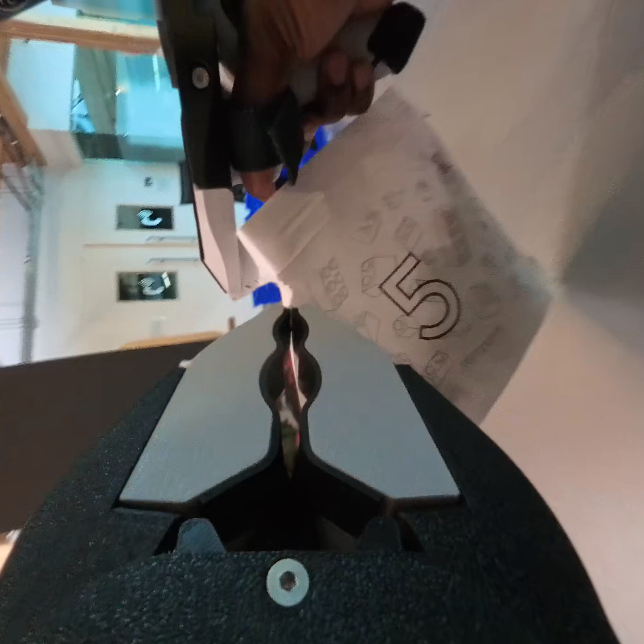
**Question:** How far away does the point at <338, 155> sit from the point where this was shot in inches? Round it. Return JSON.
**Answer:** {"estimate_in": 7}

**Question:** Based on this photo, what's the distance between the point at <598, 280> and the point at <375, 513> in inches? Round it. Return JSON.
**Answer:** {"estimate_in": 8}

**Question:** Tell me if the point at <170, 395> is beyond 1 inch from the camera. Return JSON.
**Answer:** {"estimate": true}

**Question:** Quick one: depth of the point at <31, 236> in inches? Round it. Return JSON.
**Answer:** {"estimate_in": 169}

